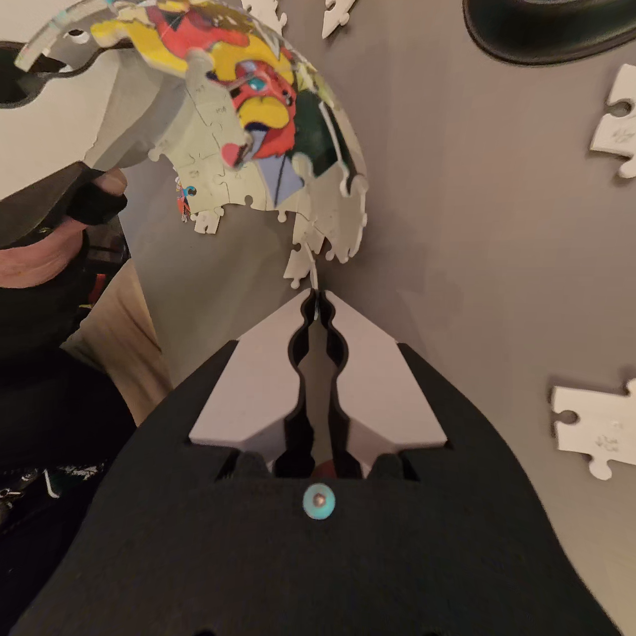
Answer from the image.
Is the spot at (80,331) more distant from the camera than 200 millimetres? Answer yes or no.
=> yes
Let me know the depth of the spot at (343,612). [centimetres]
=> 3.8 centimetres
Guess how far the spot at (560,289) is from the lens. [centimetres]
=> 10.1 centimetres
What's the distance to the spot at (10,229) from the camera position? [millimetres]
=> 109 millimetres
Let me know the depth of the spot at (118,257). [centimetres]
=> 183.2 centimetres
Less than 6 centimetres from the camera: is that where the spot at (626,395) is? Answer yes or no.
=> no
